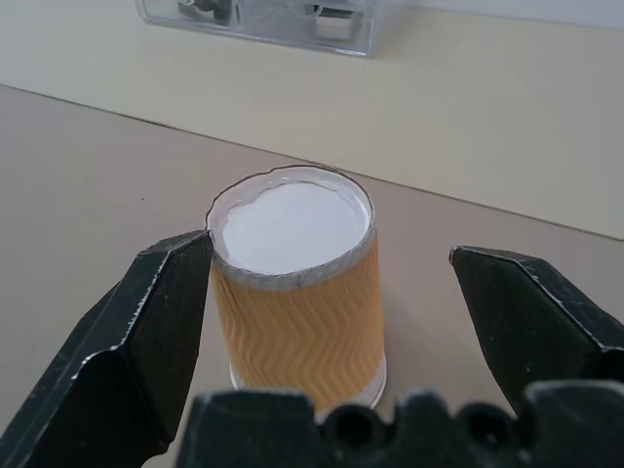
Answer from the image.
Estimate the real-world distance between the spot at (x=526, y=280) and the spot at (x=202, y=268).
A. 2.8 inches
B. 4.1 inches
Answer: A
how far apart the spot at (x=283, y=261) and the spot at (x=310, y=255)
Answer: 0.3 inches.
distance from the spot at (x=486, y=311) to the spot at (x=319, y=53)?
A. 24.5 inches
B. 17.0 inches
Answer: B
Depth estimate for the spot at (x=226, y=45), please.
A. 18.7 inches
B. 33.9 inches
Answer: A
